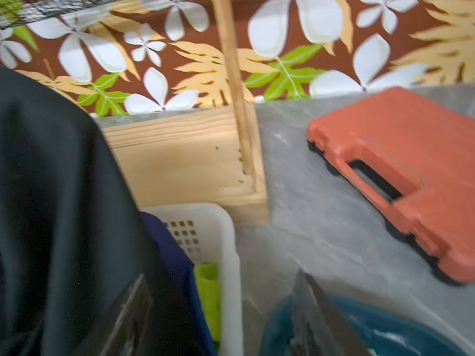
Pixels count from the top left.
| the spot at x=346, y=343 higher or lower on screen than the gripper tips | lower |
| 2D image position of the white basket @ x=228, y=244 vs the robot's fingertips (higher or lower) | higher |
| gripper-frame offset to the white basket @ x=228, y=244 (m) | right by 0.01, down by 0.11, forward by 0.13 |
